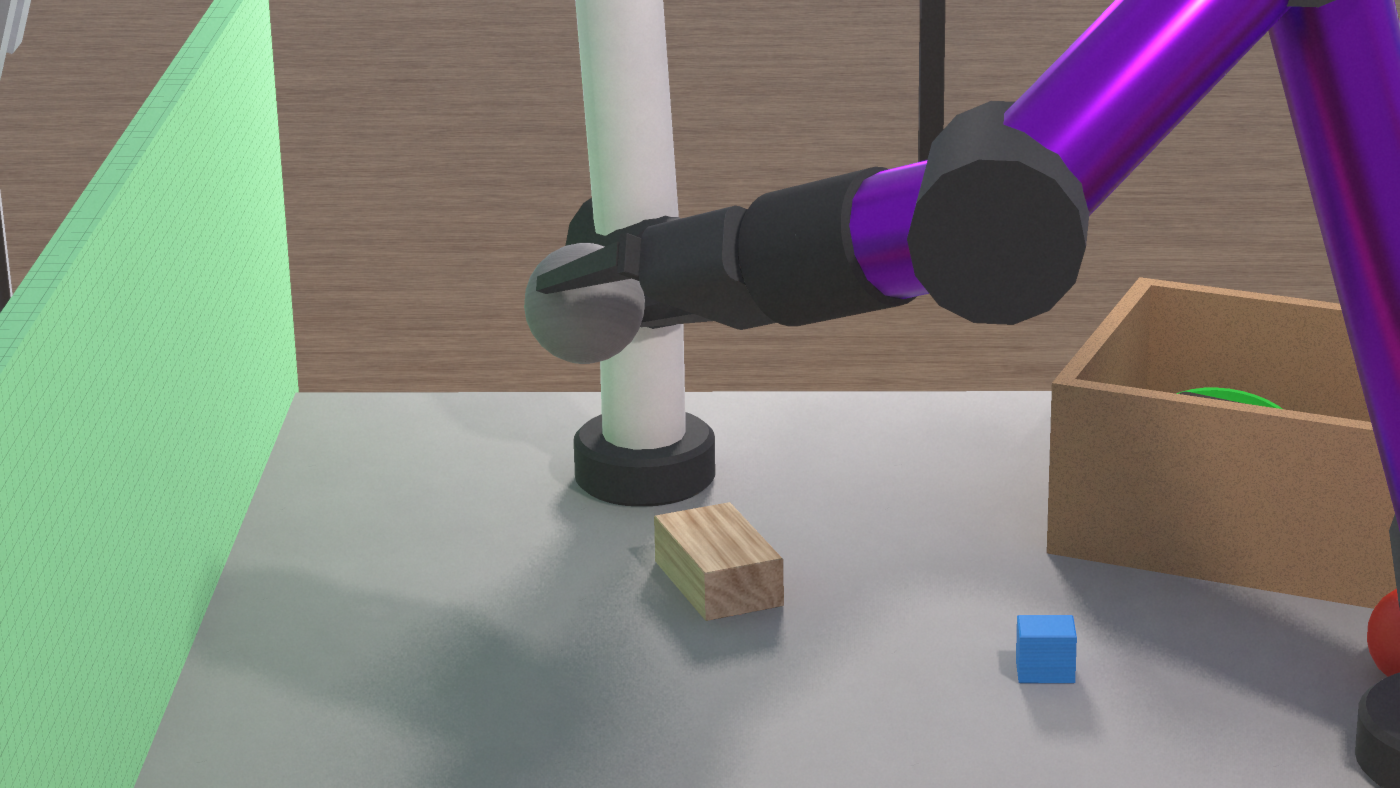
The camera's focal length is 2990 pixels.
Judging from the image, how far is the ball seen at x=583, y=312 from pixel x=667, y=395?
0.39 m

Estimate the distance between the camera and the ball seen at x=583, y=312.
1.62 m

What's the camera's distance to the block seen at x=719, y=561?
1.86 m

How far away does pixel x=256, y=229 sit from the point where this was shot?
2.06 m

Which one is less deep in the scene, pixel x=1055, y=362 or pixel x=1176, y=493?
pixel x=1176, y=493

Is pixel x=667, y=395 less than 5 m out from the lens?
yep

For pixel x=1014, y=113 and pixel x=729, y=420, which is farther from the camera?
pixel x=729, y=420

